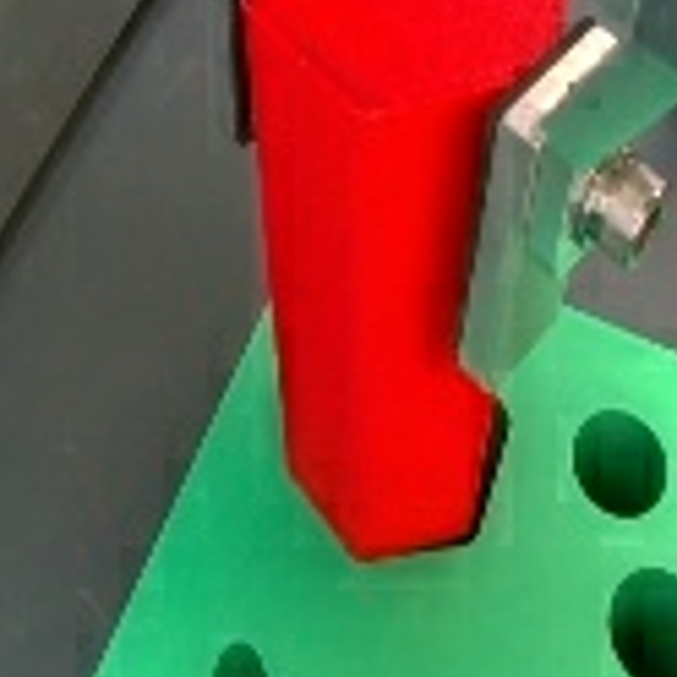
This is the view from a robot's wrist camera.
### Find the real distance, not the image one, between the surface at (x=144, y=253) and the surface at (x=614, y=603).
Estimated: 18.4 centimeters.

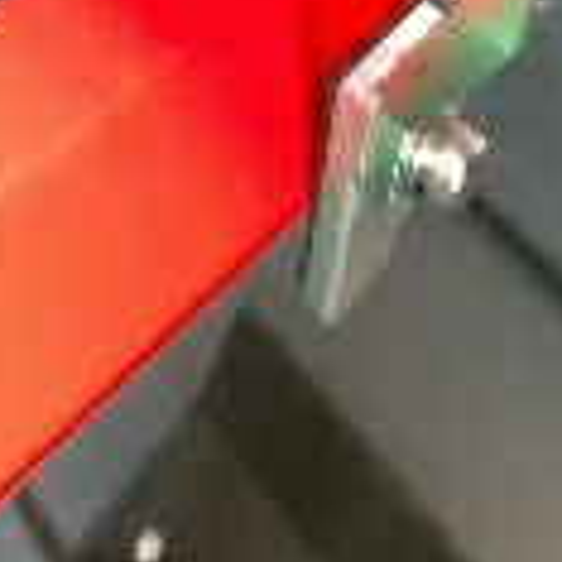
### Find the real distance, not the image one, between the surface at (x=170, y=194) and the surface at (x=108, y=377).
Estimated: 2.3 centimeters.

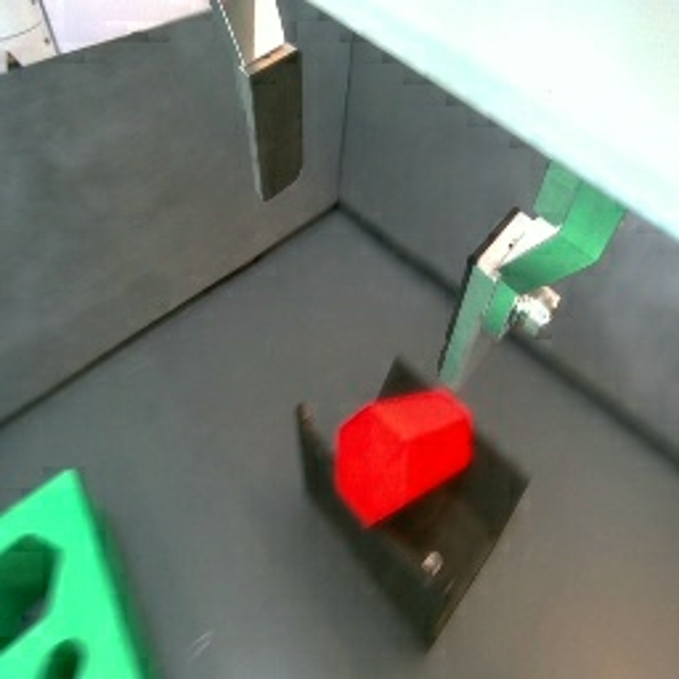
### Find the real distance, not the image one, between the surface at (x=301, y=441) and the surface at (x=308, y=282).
Estimated: 19.8 centimeters.

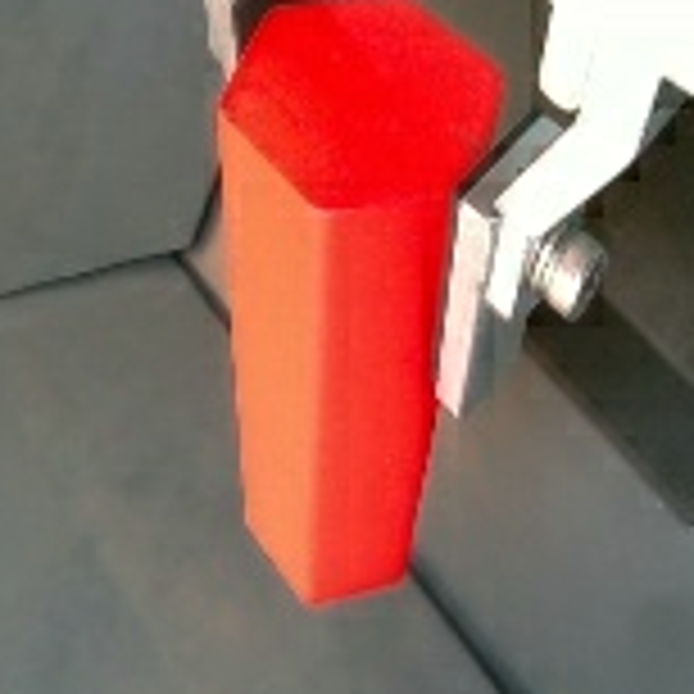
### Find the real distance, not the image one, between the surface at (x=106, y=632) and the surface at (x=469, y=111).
Estimated: 32.7 centimeters.

